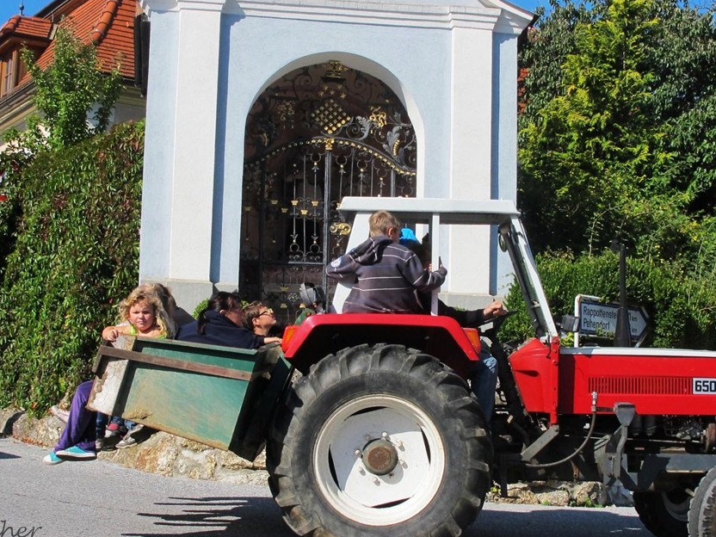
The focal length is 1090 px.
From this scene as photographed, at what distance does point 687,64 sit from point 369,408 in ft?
51.9

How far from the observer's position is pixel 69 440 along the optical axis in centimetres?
769

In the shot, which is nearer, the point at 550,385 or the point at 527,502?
the point at 550,385

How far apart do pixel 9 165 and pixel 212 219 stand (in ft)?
9.32

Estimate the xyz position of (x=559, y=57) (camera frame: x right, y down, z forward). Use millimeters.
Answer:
(4400, -4614, 23912)

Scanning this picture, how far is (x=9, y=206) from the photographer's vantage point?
1267 cm

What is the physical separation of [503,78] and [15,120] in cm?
1163

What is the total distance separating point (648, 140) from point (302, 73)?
8.17 meters

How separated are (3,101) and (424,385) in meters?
17.3

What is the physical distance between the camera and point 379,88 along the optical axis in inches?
535

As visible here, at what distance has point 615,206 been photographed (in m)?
15.9

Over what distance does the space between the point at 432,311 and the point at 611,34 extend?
48.5ft

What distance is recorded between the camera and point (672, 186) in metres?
18.9

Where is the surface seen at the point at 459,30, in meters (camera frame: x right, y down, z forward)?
(1.20, -2.84, 13.01)

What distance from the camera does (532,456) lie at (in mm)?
6440

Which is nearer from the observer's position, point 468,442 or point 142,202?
point 468,442

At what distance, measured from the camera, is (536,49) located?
24.3 meters

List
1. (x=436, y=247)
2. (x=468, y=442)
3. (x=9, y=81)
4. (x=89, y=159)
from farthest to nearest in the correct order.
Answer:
(x=9, y=81), (x=89, y=159), (x=436, y=247), (x=468, y=442)

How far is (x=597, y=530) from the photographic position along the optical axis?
782cm

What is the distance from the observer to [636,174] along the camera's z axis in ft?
62.2

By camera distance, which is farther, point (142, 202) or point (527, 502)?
point (142, 202)

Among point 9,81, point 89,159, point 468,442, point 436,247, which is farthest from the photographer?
point 9,81

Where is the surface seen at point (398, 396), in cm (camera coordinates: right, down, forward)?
(22, 70, 596)
